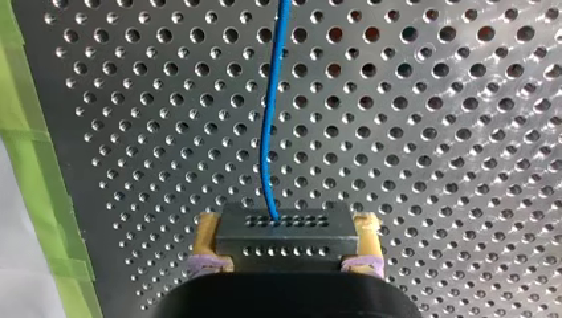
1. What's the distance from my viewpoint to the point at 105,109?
~269 millimetres
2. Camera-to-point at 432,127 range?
~246 millimetres
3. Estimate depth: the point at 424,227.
~287 millimetres
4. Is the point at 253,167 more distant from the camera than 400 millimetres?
no
